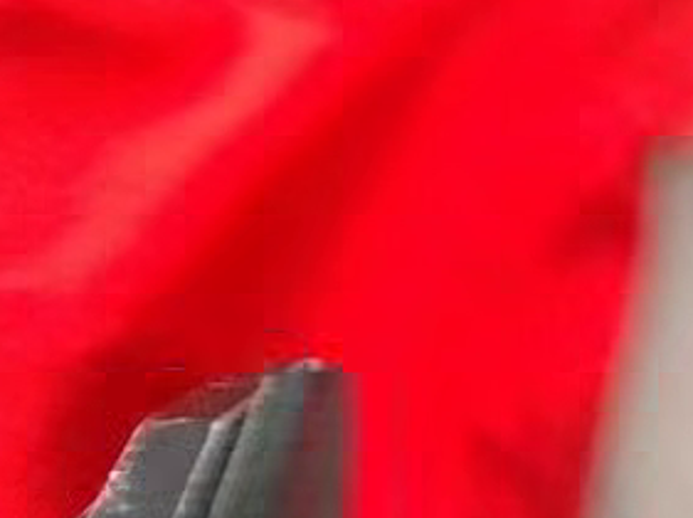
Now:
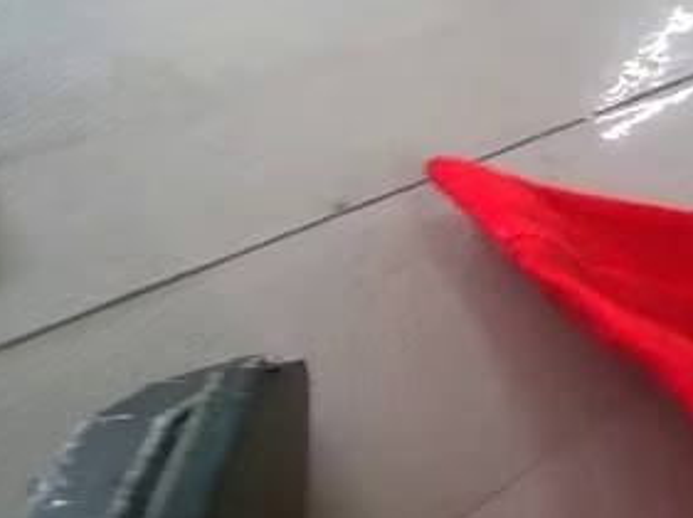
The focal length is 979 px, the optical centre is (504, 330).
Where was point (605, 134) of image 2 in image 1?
out of view
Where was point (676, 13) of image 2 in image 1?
out of view
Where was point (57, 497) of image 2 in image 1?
on the gripper
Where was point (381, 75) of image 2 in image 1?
out of view
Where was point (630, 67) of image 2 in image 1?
out of view
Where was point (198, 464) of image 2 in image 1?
on the gripper
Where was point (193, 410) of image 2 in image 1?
on the gripper
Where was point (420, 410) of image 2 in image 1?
out of view
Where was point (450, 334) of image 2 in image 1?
out of view
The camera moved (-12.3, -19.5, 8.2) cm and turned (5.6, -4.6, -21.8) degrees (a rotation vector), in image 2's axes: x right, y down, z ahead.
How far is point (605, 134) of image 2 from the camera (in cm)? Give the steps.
Match in image 1: out of view, so can't triangulate
Estimated depth ≈ 13.9 cm
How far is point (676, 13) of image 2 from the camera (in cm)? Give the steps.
Match in image 1: out of view, so can't triangulate
Estimated depth ≈ 15.8 cm
